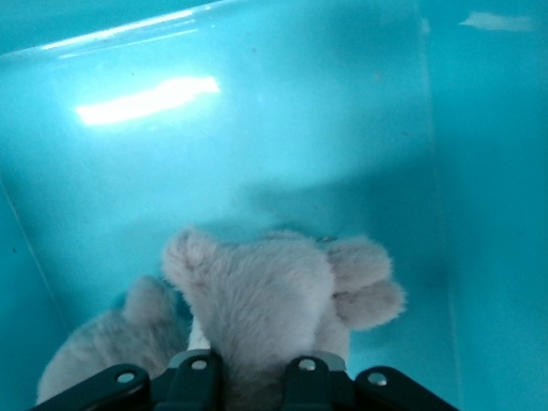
distance from the grey plush toy at pixel (265, 297) to the blue container at pixel (500, 92) is roughly 10.4 centimeters
The estimated depth of the blue container at pixel (500, 92) from the camera is 13.7 centimeters.
The Euclidean distance from pixel (513, 381) to pixel (451, 52) measures 14.5 centimeters.
The distance separating pixel (219, 85) and pixel (202, 359) is roughly 12.4 centimeters.
The range offset of pixel (219, 85) beyond pixel (547, 166) is 7.5 centimeters.
Of the pair pixel (5, 316) and the grey plush toy at pixel (265, 297), the one farther out is pixel (5, 316).
